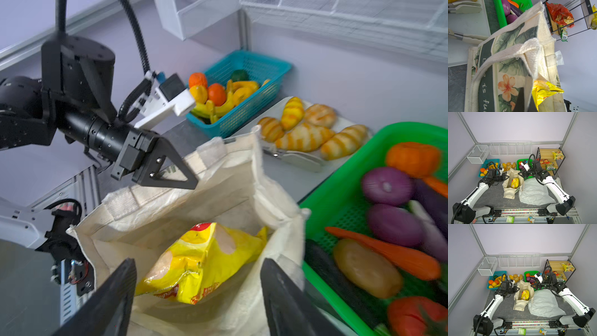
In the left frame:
What is the lateral distance, with direction, from the gripper tips to the potato near (366, 268)? Give it in meters.
right by 0.269 m

Tell me whether the carrot near (390, 253) is left or right of the end effector.
right

What's the offset between my fingertips and the tomato near (418, 316), per axis of my own frame? Give it in meters.
right by 0.292 m; down by 0.195 m; forward by 0.071 m

How far must the jaws travel forward to reach the level of the potato near (366, 268)? Give it in meters.
around 0.130 m

